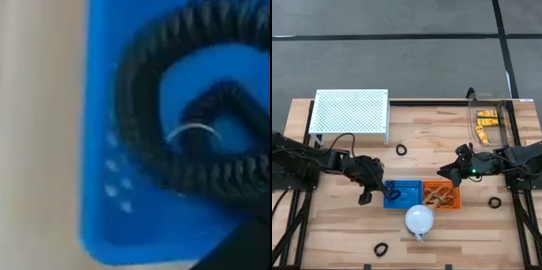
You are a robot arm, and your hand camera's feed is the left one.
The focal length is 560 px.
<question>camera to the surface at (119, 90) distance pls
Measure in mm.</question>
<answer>approx. 160 mm</answer>
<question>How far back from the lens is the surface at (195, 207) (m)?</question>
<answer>approx. 0.189 m</answer>
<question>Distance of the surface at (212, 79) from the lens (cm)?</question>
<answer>approx. 21.0 cm</answer>
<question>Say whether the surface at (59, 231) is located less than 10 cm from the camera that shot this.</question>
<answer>no</answer>
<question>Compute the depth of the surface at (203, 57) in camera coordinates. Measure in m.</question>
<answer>approx. 0.213 m</answer>
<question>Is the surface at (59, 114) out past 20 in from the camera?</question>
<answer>no</answer>
